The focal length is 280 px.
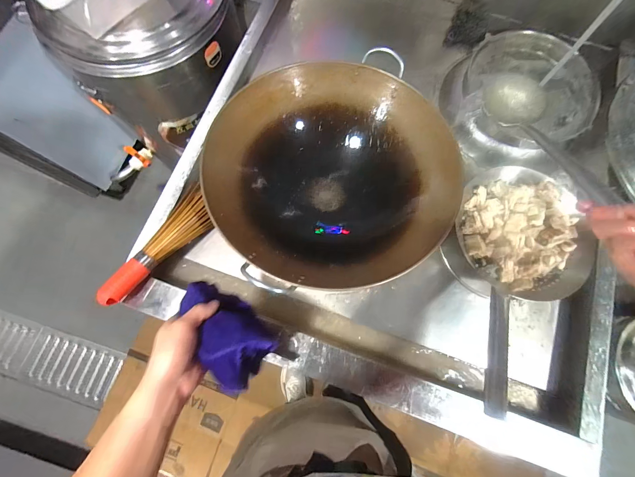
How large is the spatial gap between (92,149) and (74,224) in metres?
0.481

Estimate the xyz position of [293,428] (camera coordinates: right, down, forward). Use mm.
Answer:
(-41, 329, 488)

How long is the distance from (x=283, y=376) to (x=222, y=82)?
1.149 metres

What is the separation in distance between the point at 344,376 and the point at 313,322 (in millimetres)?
128

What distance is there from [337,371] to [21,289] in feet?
5.539

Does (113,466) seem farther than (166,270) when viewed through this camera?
No

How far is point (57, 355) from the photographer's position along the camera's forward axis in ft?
4.253

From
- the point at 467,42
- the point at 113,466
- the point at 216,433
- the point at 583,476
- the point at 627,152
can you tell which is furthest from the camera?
the point at 216,433

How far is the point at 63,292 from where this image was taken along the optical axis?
4.697 ft

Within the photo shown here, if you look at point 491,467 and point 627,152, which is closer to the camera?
point 627,152

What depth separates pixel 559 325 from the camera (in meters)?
0.642

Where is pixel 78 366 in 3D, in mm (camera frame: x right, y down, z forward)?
(-1081, 580, 1271)

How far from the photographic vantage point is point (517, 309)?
662 mm

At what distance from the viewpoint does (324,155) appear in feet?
2.301

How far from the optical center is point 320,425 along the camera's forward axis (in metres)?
0.497

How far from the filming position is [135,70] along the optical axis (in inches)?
31.67

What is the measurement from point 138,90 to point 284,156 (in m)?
0.628

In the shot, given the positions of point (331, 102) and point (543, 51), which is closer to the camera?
point (331, 102)

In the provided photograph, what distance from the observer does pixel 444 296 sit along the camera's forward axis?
2.173 ft

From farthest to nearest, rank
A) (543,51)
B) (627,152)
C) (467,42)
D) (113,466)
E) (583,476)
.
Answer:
(467,42)
(543,51)
(627,152)
(583,476)
(113,466)

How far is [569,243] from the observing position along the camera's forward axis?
610mm

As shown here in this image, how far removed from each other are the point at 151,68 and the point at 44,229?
1.161 m

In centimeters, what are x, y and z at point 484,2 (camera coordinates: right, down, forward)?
(46.1, -65.1, 77.4)
